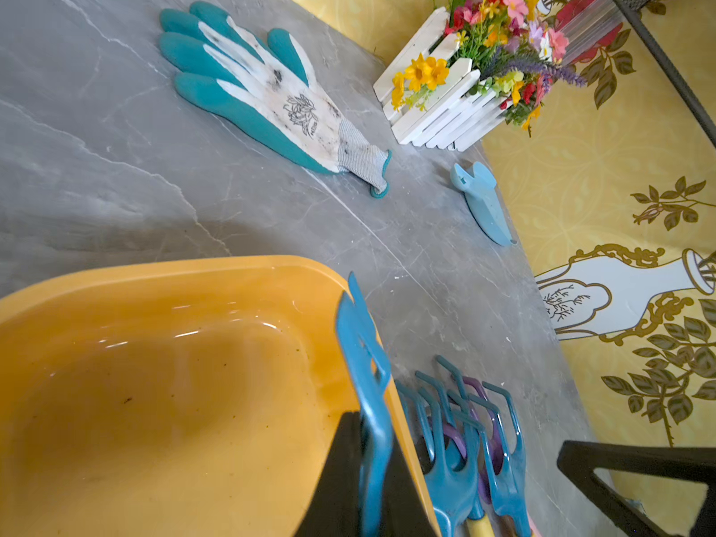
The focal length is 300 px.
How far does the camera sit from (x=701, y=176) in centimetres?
44.9

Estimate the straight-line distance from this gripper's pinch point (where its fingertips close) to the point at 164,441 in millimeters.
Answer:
113

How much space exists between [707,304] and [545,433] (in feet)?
1.056

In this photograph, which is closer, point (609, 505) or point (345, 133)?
point (609, 505)

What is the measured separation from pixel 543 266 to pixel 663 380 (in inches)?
9.45

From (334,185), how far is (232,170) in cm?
9.9

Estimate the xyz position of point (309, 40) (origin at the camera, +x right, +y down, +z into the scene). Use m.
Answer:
(-0.059, -0.260, 0.358)

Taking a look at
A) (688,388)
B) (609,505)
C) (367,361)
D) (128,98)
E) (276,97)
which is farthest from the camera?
(688,388)

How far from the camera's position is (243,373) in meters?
0.182

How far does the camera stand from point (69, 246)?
153 millimetres

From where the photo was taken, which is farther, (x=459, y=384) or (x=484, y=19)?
(x=484, y=19)

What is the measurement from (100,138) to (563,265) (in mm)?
686

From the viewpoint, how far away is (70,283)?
0.104 meters

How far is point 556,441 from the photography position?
1.301 feet

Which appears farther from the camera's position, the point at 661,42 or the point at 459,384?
the point at 661,42

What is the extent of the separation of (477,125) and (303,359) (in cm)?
44.1

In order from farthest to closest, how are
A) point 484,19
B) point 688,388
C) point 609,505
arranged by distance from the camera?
point 688,388
point 484,19
point 609,505

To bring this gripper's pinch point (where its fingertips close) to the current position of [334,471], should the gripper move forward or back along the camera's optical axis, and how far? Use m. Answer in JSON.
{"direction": "back", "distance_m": 0.026}

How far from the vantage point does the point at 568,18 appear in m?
0.537

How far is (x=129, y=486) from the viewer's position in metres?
0.137

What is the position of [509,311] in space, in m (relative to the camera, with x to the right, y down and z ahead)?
(0.222, 0.058, 0.441)

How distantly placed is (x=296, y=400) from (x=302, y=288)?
0.072m

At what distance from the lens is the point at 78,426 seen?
0.435 feet

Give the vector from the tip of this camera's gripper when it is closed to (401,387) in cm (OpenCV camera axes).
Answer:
(3.6, 4.5, 15.8)

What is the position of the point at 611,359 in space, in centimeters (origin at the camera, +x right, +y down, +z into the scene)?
(44.2, 14.8, 52.4)

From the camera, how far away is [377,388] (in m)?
0.081

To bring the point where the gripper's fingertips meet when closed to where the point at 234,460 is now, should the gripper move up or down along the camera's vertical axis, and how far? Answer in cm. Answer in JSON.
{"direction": "down", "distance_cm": 4.9}
